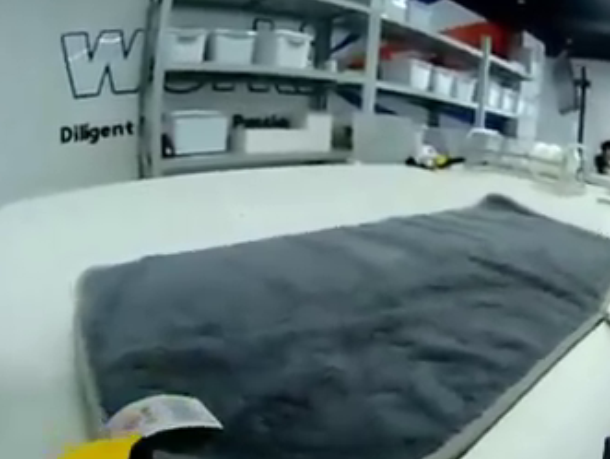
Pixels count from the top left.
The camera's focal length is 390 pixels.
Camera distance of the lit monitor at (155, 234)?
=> not in the image
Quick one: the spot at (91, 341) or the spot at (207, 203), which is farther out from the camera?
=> the spot at (207, 203)
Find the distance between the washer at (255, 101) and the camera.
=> can't see any washer
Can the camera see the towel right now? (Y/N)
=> Y
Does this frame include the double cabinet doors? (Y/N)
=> N
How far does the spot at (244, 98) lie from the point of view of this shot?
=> about 113.5 in
